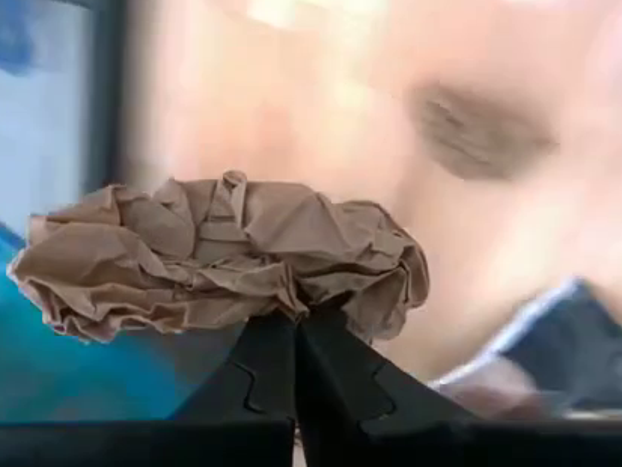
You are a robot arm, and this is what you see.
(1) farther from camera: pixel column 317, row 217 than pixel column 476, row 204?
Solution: No.
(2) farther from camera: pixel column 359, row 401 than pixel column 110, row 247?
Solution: No.
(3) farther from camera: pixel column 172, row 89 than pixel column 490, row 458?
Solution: Yes.
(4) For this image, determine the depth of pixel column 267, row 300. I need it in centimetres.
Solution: 9.9 cm.
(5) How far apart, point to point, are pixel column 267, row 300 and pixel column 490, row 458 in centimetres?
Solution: 6.6 cm.
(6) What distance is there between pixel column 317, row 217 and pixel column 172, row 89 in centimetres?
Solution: 21.8 cm.
